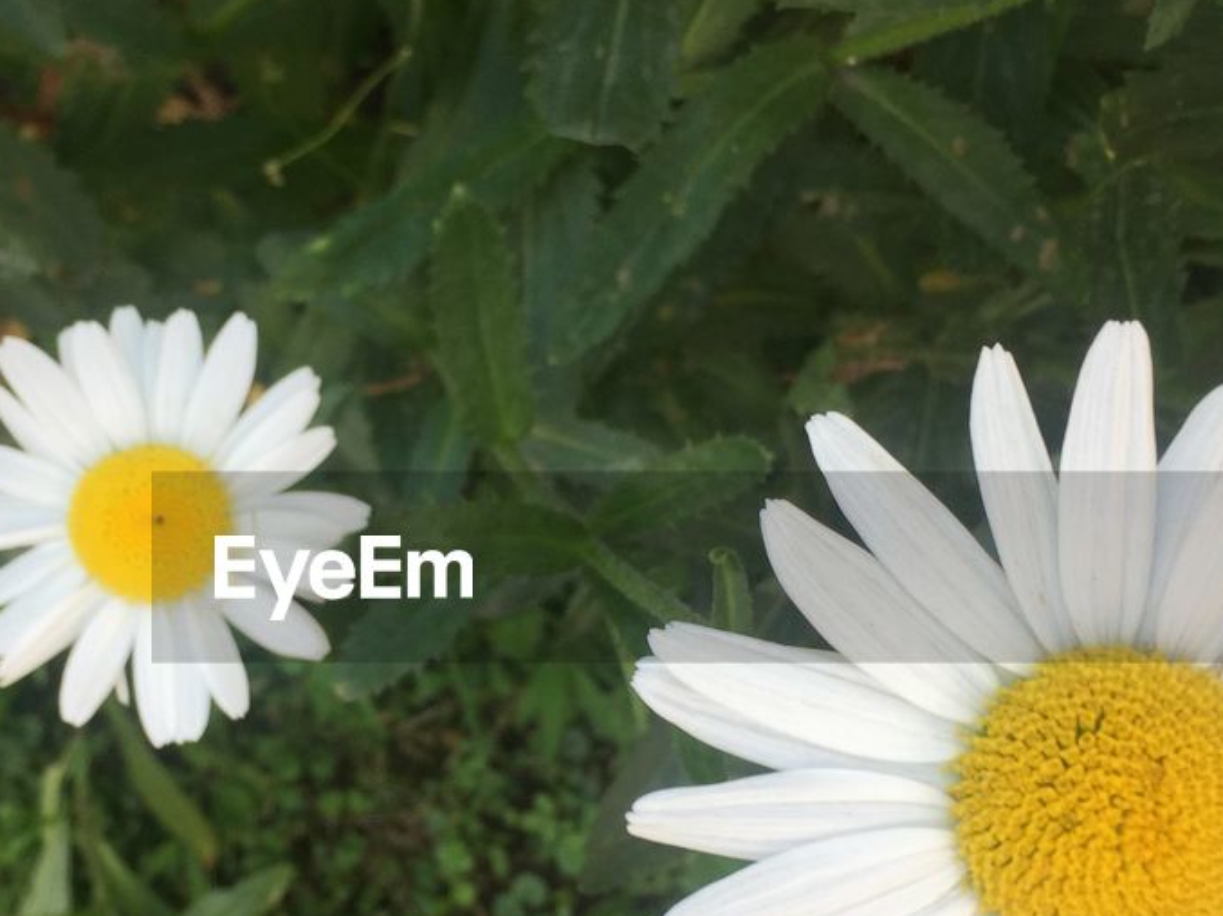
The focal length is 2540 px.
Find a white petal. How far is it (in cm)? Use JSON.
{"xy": [1108, 489], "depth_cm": 19.5}
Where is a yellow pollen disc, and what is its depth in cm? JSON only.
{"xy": [1122, 812], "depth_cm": 19.4}
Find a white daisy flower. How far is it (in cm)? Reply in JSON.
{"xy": [1094, 796], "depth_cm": 19.5}
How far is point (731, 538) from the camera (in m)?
0.267
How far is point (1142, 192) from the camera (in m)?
0.249
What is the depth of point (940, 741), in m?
0.201
